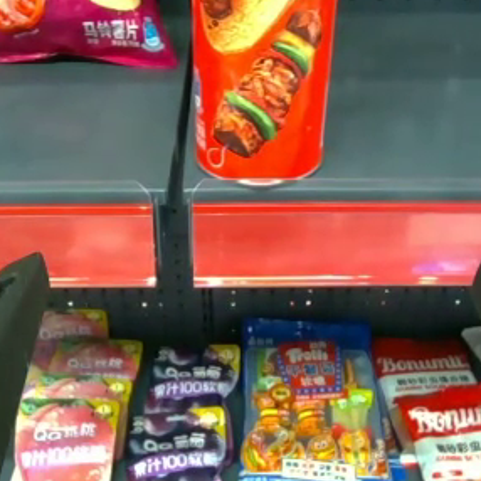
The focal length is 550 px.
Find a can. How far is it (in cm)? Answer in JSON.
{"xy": [263, 27], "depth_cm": 21.8}
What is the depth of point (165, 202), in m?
0.26
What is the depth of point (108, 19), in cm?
37.2
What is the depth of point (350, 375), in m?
0.65
